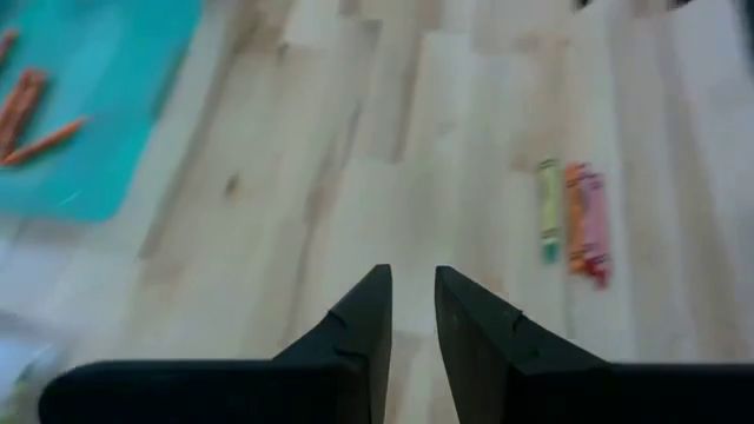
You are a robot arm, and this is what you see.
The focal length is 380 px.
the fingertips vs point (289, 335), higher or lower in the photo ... higher
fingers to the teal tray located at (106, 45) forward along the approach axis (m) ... 0.282
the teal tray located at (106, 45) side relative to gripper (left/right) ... left
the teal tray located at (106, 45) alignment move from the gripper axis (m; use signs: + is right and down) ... (-0.263, -0.084)
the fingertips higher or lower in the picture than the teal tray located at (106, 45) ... lower
